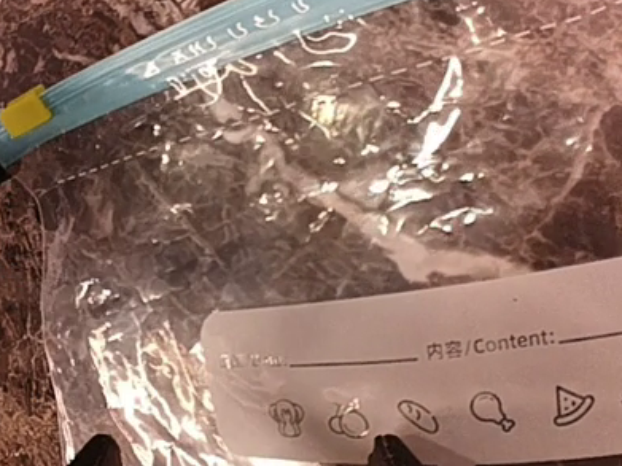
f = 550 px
**the depth at the white label at x=465, y=355?**
Measured from the camera, the white label at x=465, y=355 is 96 mm away.

**Estimate depth: point x=479, y=104.**
Relative to the camera, point x=479, y=104 sits at a depth of 95 mm.

**Is point x=571, y=212 farther from the camera than point x=318, y=13, or is it the other way around?**
Checking point x=571, y=212 against point x=318, y=13, the farther from the camera turns out to be point x=318, y=13.

**What's the distance to point x=217, y=371 from the camera position?**
The camera depth at point x=217, y=371 is 122 mm.

**In terms of distance to the camera, which is greater: point x=606, y=202 or point x=81, y=78?**
Between point x=606, y=202 and point x=81, y=78, the greater distance from the camera belongs to point x=81, y=78.

**Give me the range from the camera to point x=361, y=118.**
The distance from the camera to point x=361, y=118 comes out to 106 mm.

**Can you estimate how far point x=217, y=371 is from the white label at x=465, y=355?**
Measured in 3D, the distance from the white label at x=465, y=355 to point x=217, y=371 is 56 mm.

